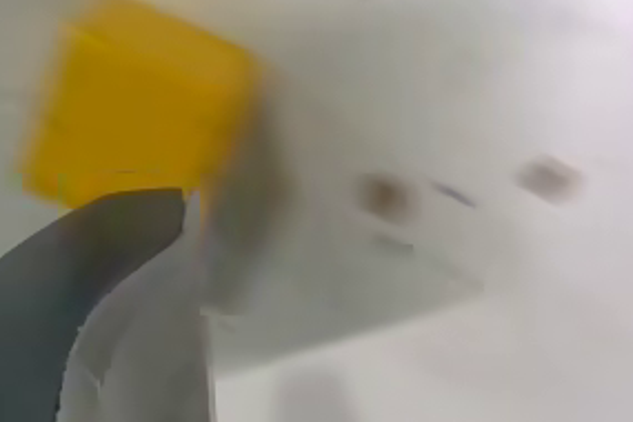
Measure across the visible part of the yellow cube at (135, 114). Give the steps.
Real span ≈ 4.1 cm
Edge pixels: (50, 86), (231, 146)
Span in the image = √((231 − 50)² + (146 − 86)²) = 191 px
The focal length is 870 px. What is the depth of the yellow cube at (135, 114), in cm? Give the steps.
Distance = focal length × real span ÷ span in the image = 870 × 4.1 ÷ 191 = 18.7 cm
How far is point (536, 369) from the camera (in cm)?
23.8
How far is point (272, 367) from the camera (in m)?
0.254
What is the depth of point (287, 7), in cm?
20.4
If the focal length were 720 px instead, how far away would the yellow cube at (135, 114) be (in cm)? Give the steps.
Distance = focal length × real span ÷ span in the image = 720 × 4.1 ÷ 191 = 15.5 cm
